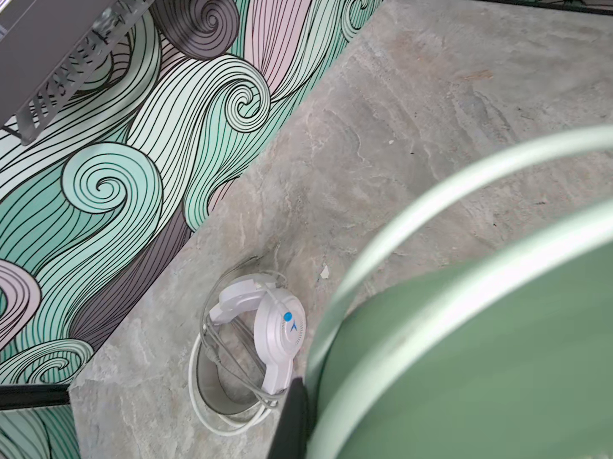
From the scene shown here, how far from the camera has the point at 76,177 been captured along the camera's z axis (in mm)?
483

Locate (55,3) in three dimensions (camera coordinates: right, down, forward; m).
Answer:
(-0.229, -0.193, 0.262)

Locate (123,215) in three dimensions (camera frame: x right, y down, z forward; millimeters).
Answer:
(-357, -25, 561)

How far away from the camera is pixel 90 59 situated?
299 millimetres

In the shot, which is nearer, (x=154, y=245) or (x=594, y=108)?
(x=594, y=108)

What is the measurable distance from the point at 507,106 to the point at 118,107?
62.3 cm

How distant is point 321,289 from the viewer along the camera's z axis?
464 mm

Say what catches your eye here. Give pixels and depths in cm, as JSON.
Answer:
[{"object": "white headphones", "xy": [262, 341], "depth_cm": 36.9}]

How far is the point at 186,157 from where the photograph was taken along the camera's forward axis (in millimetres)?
581

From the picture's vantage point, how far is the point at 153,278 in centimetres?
67.0

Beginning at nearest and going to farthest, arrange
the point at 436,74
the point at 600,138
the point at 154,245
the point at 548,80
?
the point at 600,138 → the point at 548,80 → the point at 436,74 → the point at 154,245

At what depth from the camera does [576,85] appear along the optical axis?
40.7 cm

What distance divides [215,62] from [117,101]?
0.18 meters

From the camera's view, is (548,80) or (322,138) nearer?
(548,80)

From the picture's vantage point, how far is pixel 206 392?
44.4 cm

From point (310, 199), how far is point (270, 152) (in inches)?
6.68

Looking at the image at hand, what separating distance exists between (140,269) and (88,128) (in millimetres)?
296

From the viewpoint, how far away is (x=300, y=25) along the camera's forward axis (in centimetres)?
58.7
